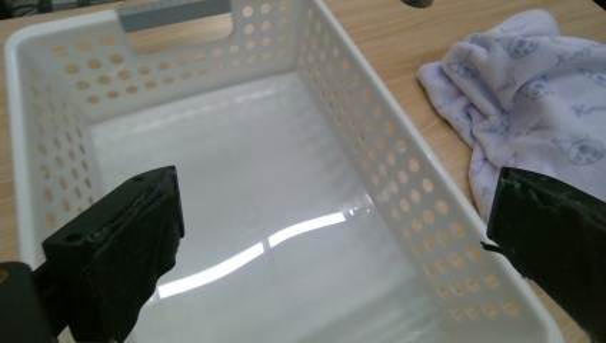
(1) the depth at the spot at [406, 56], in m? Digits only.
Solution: 0.340
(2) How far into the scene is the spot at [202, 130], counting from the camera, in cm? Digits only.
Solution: 26.5
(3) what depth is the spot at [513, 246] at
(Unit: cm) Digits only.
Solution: 8.0
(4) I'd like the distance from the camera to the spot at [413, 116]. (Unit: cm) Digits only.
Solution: 30.0
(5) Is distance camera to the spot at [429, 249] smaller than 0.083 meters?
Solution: No.
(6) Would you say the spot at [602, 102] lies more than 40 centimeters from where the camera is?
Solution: No.
